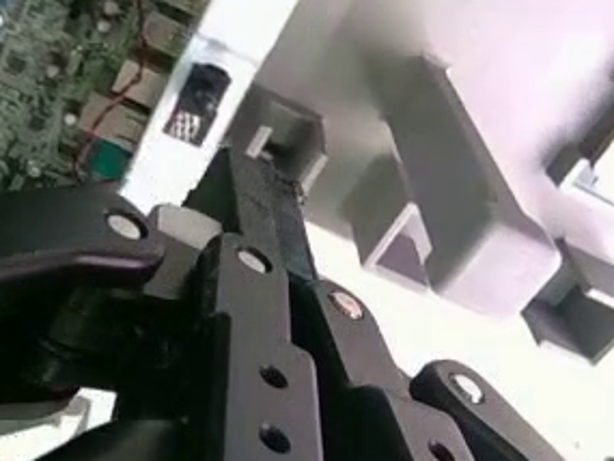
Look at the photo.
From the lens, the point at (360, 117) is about 37.8 cm away.
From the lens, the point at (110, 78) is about 34.0 cm away.
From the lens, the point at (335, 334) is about 11.7 cm away.
